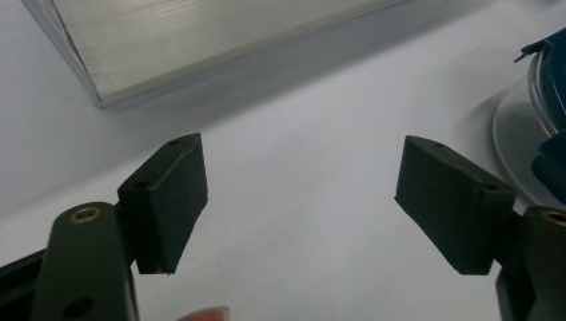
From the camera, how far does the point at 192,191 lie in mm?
95

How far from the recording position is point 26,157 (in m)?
0.17

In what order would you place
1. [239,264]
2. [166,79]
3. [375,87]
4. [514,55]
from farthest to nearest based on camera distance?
[514,55] → [375,87] → [166,79] → [239,264]

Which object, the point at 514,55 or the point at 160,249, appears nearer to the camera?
the point at 160,249

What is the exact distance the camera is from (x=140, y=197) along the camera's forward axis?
7.1cm

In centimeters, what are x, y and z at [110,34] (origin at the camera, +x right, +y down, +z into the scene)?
(-12.2, -8.9, 20.3)

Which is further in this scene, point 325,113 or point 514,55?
point 514,55

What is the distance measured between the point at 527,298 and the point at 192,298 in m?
0.14

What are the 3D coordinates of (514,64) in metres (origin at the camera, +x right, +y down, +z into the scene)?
(0.228, -0.094, 0.283)

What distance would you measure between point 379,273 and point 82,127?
210 mm

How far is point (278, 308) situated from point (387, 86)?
0.625 feet

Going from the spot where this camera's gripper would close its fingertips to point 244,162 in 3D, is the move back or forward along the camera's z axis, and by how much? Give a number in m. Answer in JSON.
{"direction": "forward", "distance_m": 0.086}

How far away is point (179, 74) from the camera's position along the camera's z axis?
203mm

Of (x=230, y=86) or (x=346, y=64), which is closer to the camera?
(x=230, y=86)

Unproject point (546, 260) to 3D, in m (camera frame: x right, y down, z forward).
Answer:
(0.053, 0.020, 0.058)

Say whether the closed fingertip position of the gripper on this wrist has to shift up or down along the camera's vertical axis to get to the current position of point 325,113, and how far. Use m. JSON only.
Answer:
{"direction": "up", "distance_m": 0.032}

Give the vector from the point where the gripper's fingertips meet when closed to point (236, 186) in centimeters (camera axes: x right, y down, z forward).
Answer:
(-3.4, 2.1, 7.8)

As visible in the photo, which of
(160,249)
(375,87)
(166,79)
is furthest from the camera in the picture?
(375,87)

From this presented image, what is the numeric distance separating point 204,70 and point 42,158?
117 millimetres

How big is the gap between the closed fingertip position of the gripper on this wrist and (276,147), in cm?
9.5

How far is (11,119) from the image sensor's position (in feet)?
0.59

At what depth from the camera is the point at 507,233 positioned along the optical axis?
0.07 metres

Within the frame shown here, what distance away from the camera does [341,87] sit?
0.771 feet

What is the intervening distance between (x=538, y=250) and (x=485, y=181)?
20 mm

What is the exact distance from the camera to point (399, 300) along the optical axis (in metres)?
0.17

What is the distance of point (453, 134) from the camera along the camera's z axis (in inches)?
9.21

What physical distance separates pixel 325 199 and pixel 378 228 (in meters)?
0.04
